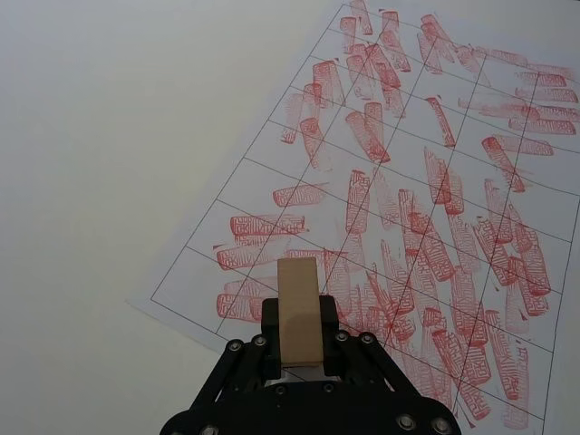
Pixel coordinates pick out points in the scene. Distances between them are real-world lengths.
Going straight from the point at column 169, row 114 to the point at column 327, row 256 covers 0.134 m.
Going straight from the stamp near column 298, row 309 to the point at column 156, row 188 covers 0.113 m.
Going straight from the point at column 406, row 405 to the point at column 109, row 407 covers 0.129 m.
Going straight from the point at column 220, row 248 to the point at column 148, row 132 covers 0.090 m.
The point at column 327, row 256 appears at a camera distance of 0.190 m.
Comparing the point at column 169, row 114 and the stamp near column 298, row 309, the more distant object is the point at column 169, row 114.
